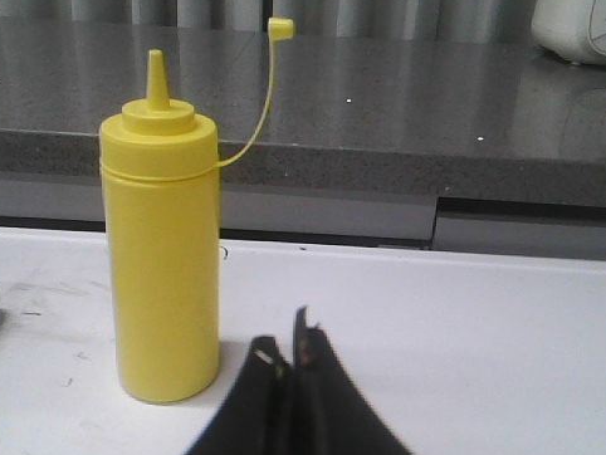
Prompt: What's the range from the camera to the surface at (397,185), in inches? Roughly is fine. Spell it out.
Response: Twenty-one inches.

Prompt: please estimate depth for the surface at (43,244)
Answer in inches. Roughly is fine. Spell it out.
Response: Twenty-one inches.

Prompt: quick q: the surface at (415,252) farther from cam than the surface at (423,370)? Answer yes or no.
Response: Yes.

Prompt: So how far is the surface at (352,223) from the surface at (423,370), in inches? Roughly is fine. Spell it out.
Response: Seven inches.

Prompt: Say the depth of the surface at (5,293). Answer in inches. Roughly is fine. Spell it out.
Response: Eighteen inches.

